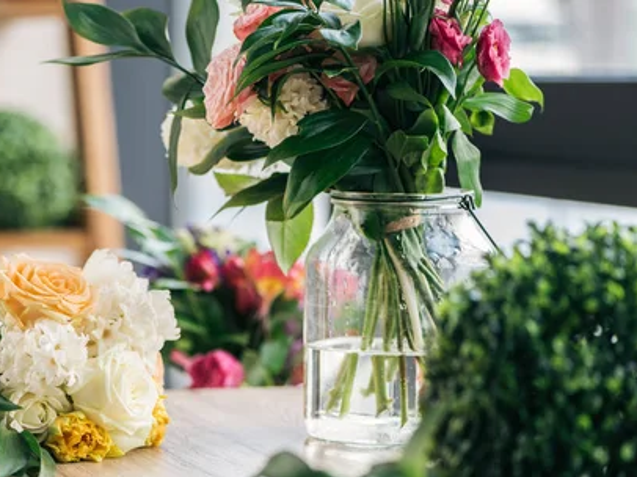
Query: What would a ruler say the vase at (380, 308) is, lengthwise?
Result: 19 cm
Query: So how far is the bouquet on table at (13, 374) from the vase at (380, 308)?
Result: 27 cm
